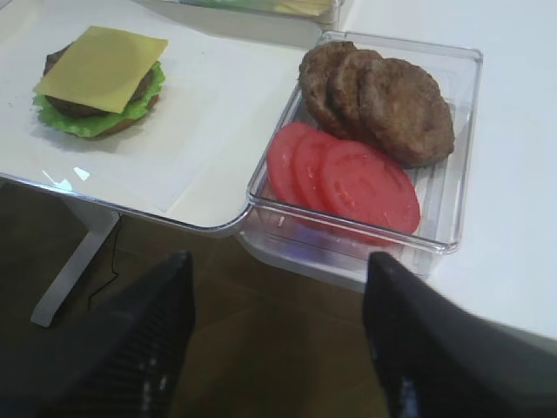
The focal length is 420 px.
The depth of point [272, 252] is 30.5 cm.
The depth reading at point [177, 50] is 44.5 cm.
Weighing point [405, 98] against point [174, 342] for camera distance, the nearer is point [174, 342].
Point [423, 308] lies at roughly 9.1 cm from the camera.
